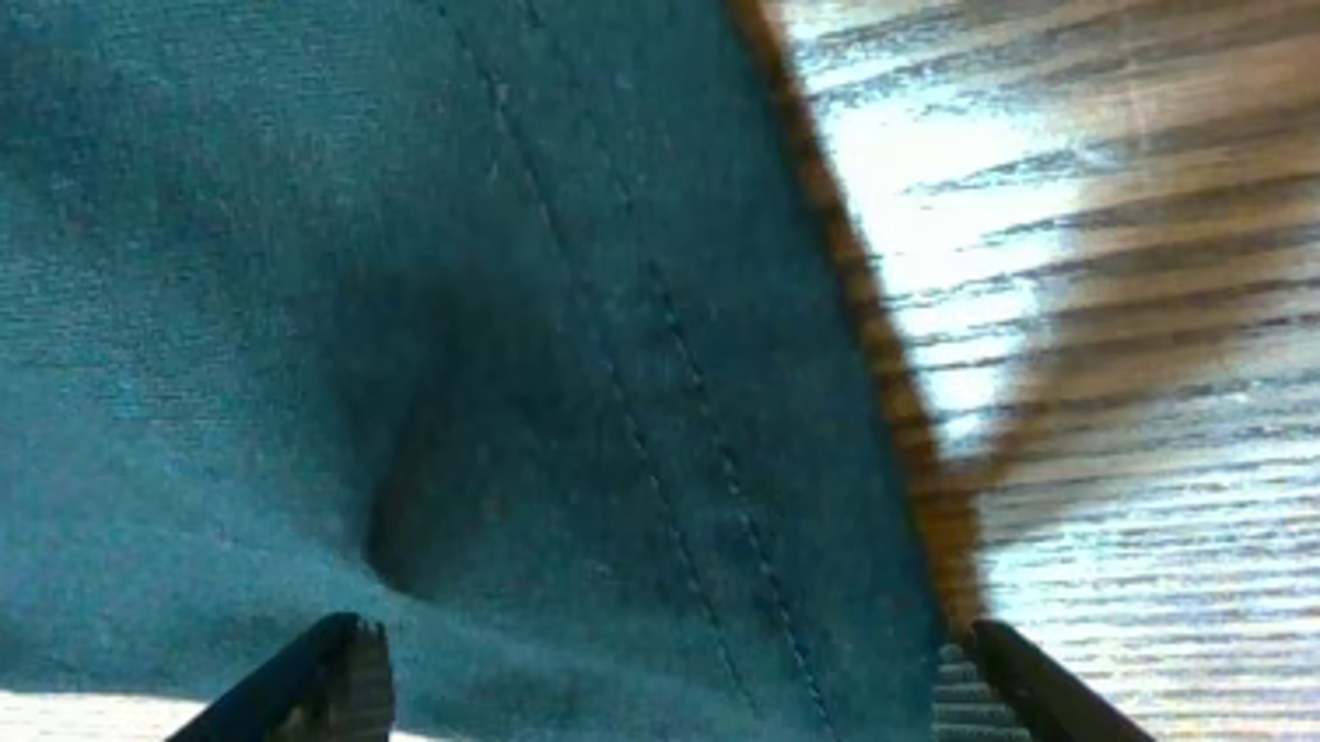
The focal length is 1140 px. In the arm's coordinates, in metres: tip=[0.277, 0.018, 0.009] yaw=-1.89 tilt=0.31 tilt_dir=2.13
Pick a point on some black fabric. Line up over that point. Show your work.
Black fabric: pixel (190, 278)
Going straight down, the gripper lands at: (688, 542)
Gap right in the image ≈ -0.044 m
Gap up in the image ≈ 0.025 m
Image right, in the arm's axes = (cos(yaw), sin(yaw)) = (cos(-1.89), sin(-1.89)) = (-0.314, -0.949)
Image up, in the arm's axes = (-sin(yaw), cos(yaw)) = (0.949, -0.314)
Move = gap right × image right + gap up × image up = -0.044 × (-0.314, -0.949) + 0.025 × (0.949, -0.314) = (0.038, 0.034) m
Target = tip + move = (0.277, 0.018) + (0.038, 0.034) = (0.315, 0.052) m
Length of the move = √(0.038² + 0.034²) = 0.051 m
Lined up already (within 0.02 m)? 0.051 ≥ 0.02, so no
